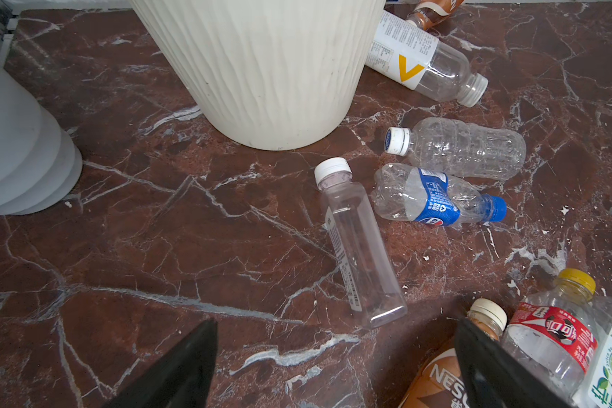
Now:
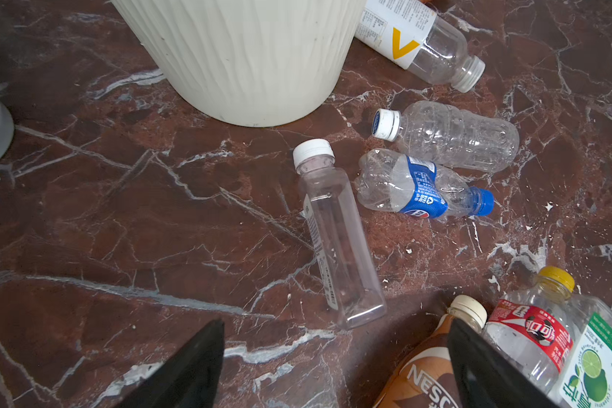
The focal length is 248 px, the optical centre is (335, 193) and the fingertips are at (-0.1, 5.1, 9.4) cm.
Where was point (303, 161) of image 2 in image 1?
[324, 178]
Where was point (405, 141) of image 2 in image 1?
[416, 155]
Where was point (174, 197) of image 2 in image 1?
[211, 215]
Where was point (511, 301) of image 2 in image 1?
[531, 303]
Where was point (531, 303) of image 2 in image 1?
[551, 305]
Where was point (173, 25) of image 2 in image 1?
[216, 72]
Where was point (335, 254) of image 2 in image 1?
[356, 263]
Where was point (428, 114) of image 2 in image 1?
[436, 129]
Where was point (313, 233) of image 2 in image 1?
[335, 243]
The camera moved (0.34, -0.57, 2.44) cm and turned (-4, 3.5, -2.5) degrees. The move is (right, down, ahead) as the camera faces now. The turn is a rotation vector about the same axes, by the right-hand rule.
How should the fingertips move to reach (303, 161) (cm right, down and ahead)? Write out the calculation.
Match in image 1: (324, 178)
Lens distortion: small
With the camera's turn undone = (324, 178) rotated by (4, -3.5, 2.5) degrees = (310, 160)
Shift in x = 310 - 303 = 7 px, too small to triangulate
Estimated depth ≈ 23.5 cm
Right of the camera = (x - centre x) * depth / focal length = (303 - 335) * 23.5 / 248 = -3.0 cm
Down from the camera = (y - centre y) * depth / focal length = (161 - 193) * 23.5 / 248 = -3.0 cm
From the fingertips = (right, down, depth) - fingertips = (-3.0, -3.0, 23.5) - (-0.1, 5.1, 9.4) = (-2.9, -8.1, 14.1) cm
If I closed now, would that point be between the fingertips? no
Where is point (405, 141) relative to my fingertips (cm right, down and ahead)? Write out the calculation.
Match in image 1: (416, 155)
Lens distortion: small
With the camera's turn undone = (416, 155) rotated by (4, -3.5, 2.5) degrees = (402, 141)
Shift in x = 402 - 405 = -3 px, too small to triangulate
Estimated depth ≈ 27.2 cm
Right of the camera ≈ 7.7 cm
Down from the camera ≈ -5.3 cm
From the fingertips = (right, down, depth) - fingertips = (7.7, -5.3, 27.2) - (-0.1, 5.1, 9.4) = (7.8, -10.4, 17.8) cm
If I closed now, would that point be between the fingertips? no
